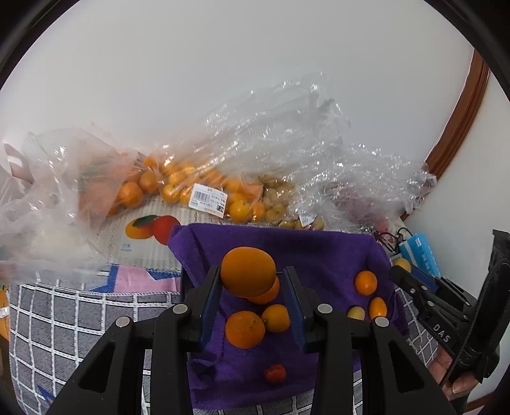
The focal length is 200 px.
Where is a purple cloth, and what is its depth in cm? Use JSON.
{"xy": [319, 255], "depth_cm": 28.8}
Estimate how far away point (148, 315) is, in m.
0.176
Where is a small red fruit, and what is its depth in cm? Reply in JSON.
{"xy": [274, 373], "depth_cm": 15.6}
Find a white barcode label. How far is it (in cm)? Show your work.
Pixel: (209, 200)
Edges: (204, 212), (212, 187)
Size in the image = sqrt((212 - 204)^2 + (212 - 187)^2) = 26 px
Physical size ≈ 3.8 cm
Depth = focal length * physical size / size in the image = 200 * 3.8 / 26 = 29.2 cm
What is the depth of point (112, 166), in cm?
19.1
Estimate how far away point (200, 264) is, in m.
0.214
